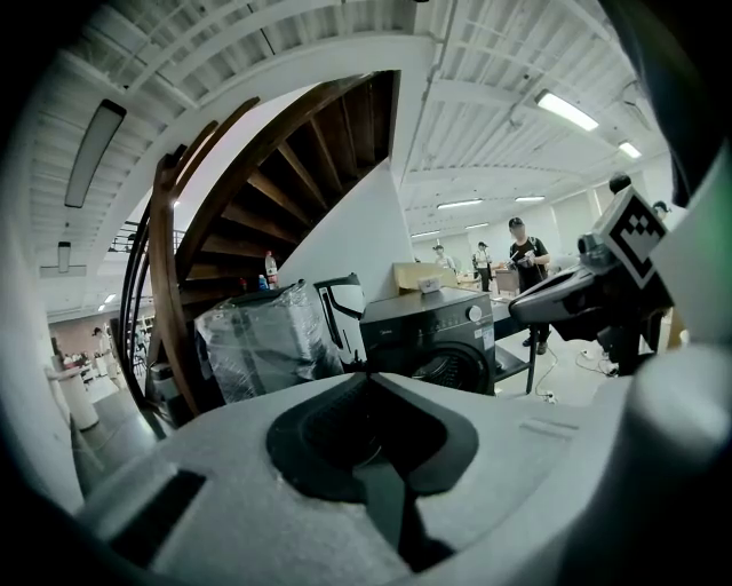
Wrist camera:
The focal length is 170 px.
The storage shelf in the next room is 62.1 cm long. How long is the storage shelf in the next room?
The storage shelf in the next room is 62.1 cm long.
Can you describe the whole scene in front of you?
I'm in a large, bright indoor space with a white ceiling and long ceiling lights. A wooden staircase rises on the left, with a plastic-wrapped object and a front-loading washing machine near it. Several people are standing further back on the right.
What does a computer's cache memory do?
It keeps frequently used data close to the processor so it can be reached quickly.
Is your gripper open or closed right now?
It looks closed.
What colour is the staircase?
Dark brown.
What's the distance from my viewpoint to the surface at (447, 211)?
Around 13.8 ft
